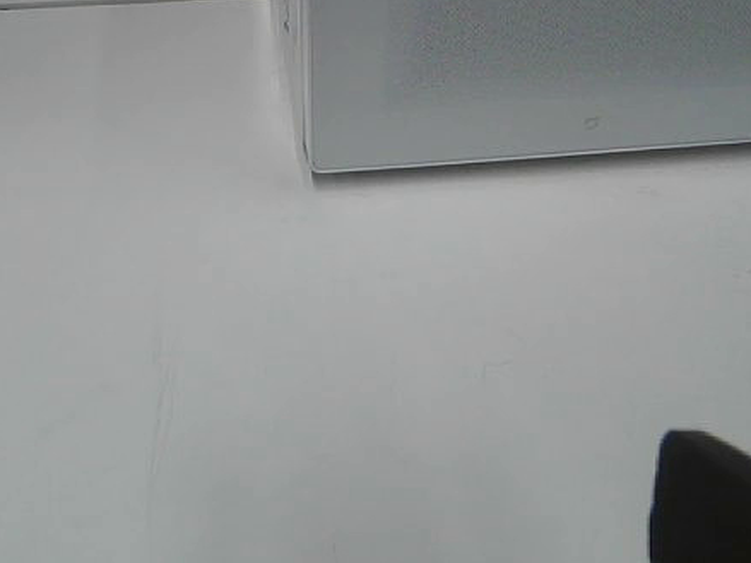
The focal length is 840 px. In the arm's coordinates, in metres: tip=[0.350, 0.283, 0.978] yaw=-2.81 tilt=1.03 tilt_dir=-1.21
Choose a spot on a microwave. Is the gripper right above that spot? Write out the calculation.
Microwave: pixel (580, 45)
Spot straight below the gripper: below the picture
Offset right in the picture ≈ 0.141 m
Offset up in the picture ≈ 0.351 m
Picture right, in the arm's axes = (cos(yaw), sin(yaw)) = (cos(-2.81), sin(-2.81)) = (-0.946, -0.326)
Picture up, in the arm's axes = (-sin(yaw), cos(yaw)) = (0.326, -0.946)
Move = offset right × picture right + offset up × picture up = 0.141 × (-0.946, -0.326) + 0.351 × (0.326, -0.946) = (-0.019, -0.378) m
Target = tip + move = (0.350, 0.283) + (-0.019, -0.378) = (0.331, -0.095) m
Length of the move = √((-0.019)² + (-0.378)²) = 0.378 m
Lined up (within 0.02 m)? 0.378 ≥ 0.02, so no
